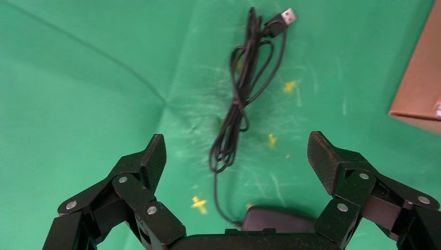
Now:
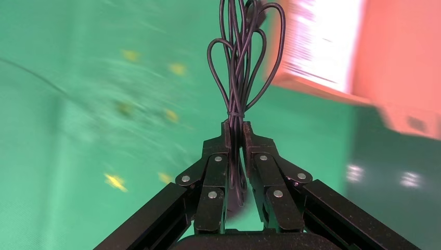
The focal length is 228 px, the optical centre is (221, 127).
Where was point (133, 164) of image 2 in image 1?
[220, 187]
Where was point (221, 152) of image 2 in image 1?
on the gripper
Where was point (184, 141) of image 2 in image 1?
[278, 170]
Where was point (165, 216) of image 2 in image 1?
on the gripper
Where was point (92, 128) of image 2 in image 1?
[186, 144]
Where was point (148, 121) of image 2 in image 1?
[244, 142]
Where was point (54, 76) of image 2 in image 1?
[159, 82]
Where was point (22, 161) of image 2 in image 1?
hidden
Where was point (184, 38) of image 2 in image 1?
[303, 49]
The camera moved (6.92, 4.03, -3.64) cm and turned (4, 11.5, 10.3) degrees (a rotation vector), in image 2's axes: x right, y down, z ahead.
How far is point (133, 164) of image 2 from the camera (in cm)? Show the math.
In image 1: (220, 187)
Lens distortion: small
With the camera's turn undone = (220, 187) rotated by (-4, -11.5, -10.3) degrees = (186, 209)
Shift in x = 186 - 133 = 53 px
Pixels from centre = 186 - 221 = -35 px
Depth = (focal length · move right - pixels from centre · move ahead) / shift = (228 · 6.92 - (-35) · (-3.64)) / 53 = (1577.76 - 127.4) / 53 = 1450.36 / 53 = 27.4 cm
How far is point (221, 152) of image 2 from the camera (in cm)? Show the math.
In image 1: it moves with the camera, so can't triangulate
Depth ≈ 12.0 cm
